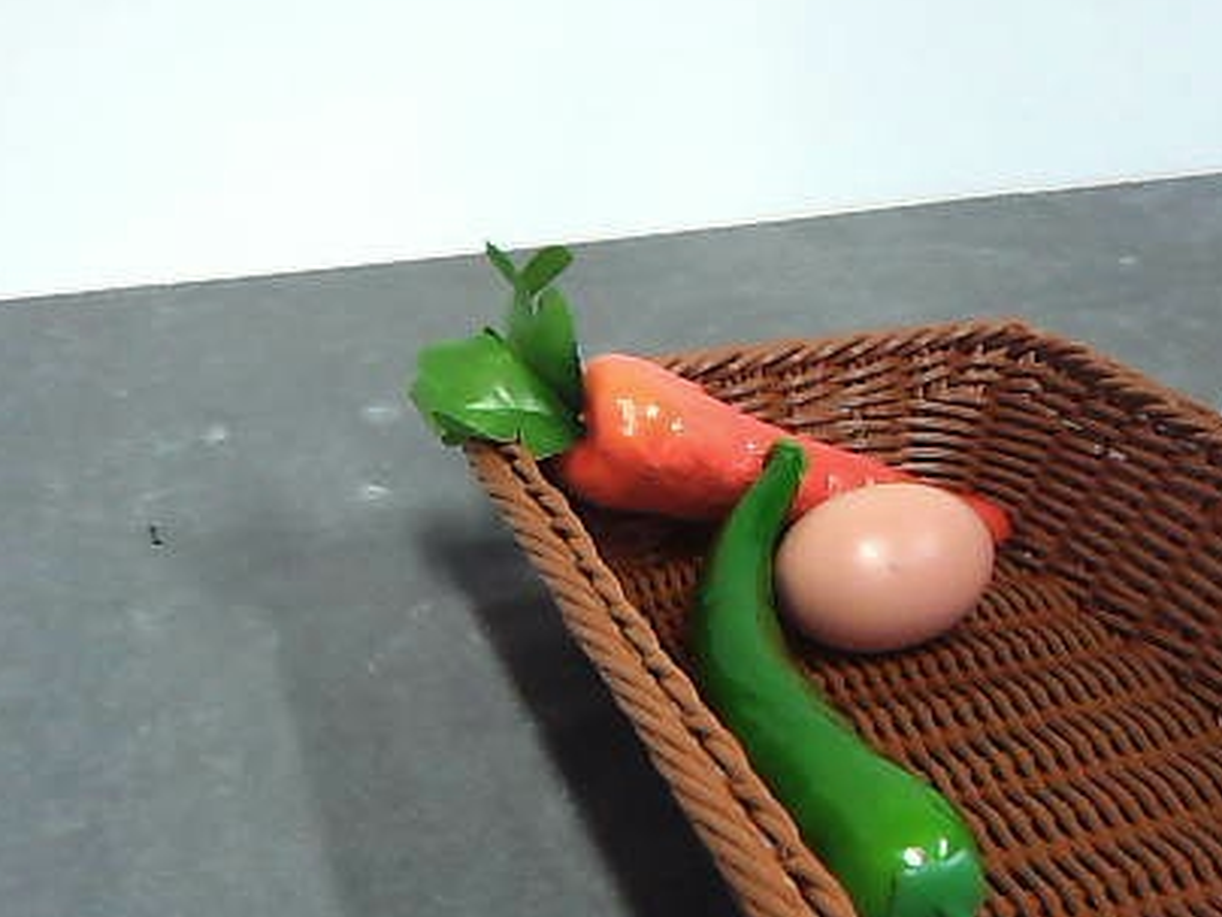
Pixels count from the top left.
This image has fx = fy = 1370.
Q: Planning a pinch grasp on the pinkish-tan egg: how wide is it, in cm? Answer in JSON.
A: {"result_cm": 5.7}
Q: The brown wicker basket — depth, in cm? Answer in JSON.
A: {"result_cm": 31.1}
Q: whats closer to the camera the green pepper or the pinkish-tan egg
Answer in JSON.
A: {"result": "green pepper"}
